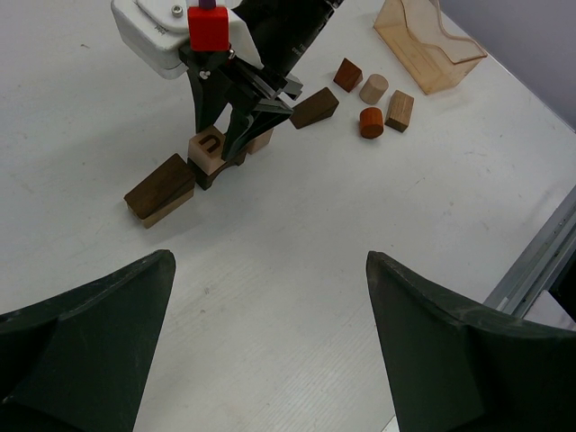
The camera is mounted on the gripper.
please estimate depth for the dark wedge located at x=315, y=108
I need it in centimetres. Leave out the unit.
45.0
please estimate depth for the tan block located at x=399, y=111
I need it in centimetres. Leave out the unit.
48.7
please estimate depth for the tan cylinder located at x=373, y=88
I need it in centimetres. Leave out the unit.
47.8
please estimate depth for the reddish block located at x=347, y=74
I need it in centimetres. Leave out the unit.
48.2
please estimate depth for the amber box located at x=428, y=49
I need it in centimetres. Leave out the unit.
50.6
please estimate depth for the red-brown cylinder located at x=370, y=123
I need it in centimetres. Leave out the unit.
45.0
